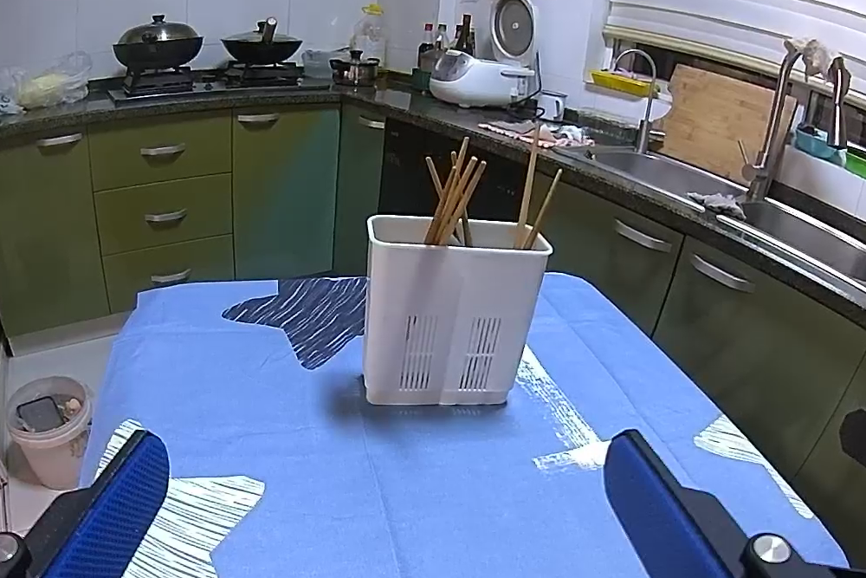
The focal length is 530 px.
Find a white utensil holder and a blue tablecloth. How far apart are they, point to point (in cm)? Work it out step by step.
White utensil holder: at (456, 310), depth ≈ 42.3 cm
Blue tablecloth: at (390, 545), depth ≈ 33.6 cm
Offset in the image plane ≈ 16.7 cm
Depth offset = 42.3 − 33.6 = 8.7 cm
Distance = √(offset in the image plane² + depth offset²) = √(16.7² + 8.7²) = 18.8 cm
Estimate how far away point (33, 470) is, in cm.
109.0
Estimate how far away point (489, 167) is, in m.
1.26
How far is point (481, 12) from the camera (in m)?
1.84
